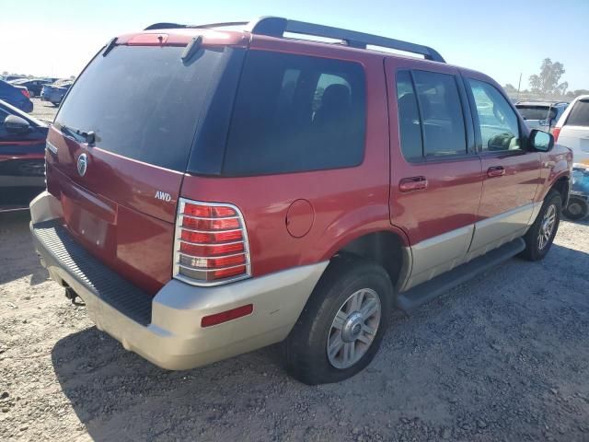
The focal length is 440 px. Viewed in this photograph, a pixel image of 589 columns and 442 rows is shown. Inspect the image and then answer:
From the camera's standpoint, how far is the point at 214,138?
6.36 ft

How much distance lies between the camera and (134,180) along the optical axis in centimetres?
215

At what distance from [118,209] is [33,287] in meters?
2.02

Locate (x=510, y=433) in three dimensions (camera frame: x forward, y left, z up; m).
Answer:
(2.48, -1.21, -1.19)

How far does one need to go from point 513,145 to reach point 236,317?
320 cm

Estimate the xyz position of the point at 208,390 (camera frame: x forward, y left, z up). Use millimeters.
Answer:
(2645, 513, -1013)

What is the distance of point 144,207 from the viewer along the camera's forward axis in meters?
2.11

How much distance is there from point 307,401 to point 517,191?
9.27 feet

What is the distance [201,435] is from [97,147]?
5.35 ft

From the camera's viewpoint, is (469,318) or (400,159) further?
(469,318)

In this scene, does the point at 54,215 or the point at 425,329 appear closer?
the point at 54,215

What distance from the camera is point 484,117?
368 centimetres

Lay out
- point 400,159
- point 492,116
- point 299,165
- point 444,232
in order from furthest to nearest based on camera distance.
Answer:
1. point 492,116
2. point 444,232
3. point 400,159
4. point 299,165

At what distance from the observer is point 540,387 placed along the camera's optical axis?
9.50 feet

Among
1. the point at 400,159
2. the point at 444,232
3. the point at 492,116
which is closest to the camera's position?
the point at 400,159

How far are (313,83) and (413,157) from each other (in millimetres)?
898

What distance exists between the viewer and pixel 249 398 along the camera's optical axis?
2611 millimetres

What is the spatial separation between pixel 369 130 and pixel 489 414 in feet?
5.95

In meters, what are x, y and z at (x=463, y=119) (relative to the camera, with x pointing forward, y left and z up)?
(3.41, -1.30, 0.78)

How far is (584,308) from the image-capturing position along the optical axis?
4.06 meters

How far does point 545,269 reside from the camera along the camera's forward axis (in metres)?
4.94

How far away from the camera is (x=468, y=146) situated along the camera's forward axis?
3.42m

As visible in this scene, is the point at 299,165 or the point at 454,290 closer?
the point at 299,165
